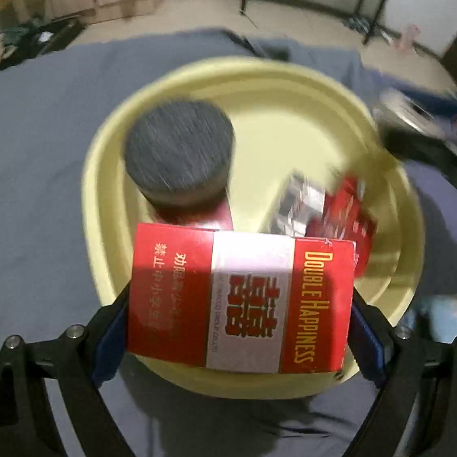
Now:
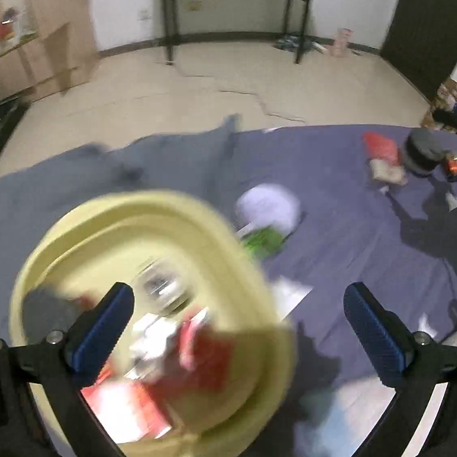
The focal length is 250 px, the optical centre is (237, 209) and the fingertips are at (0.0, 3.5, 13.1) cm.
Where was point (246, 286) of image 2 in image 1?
[389, 176]
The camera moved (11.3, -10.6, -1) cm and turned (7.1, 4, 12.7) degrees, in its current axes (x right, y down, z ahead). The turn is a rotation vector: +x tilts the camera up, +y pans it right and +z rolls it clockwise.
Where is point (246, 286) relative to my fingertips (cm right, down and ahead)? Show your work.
In image 1: (389, 176)
Lens distortion: too large to triangulate
Depth ≈ 21.4 cm
Right of the camera ≈ 0.8 cm
Down from the camera ≈ 6.8 cm
From the fingertips = (right, down, depth) - fingertips = (0.8, 6.8, 21.4) - (0.0, 3.5, 13.1) = (0.8, 3.3, 8.3) cm
Would closing now pinch that exact spot? no
